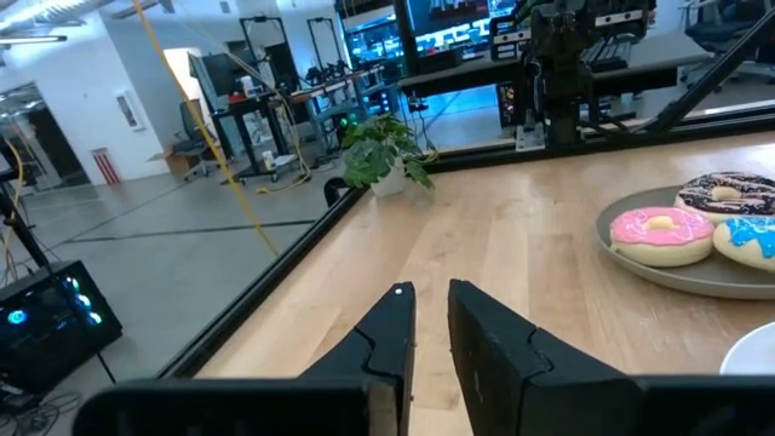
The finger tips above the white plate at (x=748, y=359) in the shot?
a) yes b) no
a) yes
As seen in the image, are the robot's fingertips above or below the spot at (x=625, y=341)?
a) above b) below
a) above
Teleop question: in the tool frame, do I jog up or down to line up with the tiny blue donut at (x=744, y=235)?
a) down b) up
a) down
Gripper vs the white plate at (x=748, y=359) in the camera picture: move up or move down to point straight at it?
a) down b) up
a) down
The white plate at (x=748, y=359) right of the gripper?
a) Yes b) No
a) Yes
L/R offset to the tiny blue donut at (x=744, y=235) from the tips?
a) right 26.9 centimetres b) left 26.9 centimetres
a) right 26.9 centimetres
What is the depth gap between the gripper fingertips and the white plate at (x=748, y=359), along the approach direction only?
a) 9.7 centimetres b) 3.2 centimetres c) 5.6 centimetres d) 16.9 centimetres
a) 9.7 centimetres
